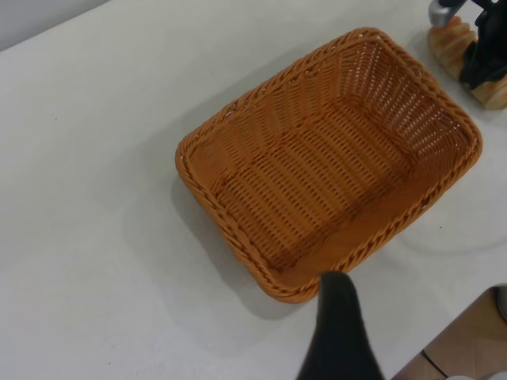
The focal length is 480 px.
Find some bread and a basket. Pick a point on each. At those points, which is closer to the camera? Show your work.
Bread: pixel (449, 41), depth ≈ 61.1 cm
Basket: pixel (319, 164), depth ≈ 54.9 cm
Depths: 54.9 < 61.1
Answer: basket
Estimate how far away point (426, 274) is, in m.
0.515
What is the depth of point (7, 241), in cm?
49.0
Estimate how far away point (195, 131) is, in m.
0.452
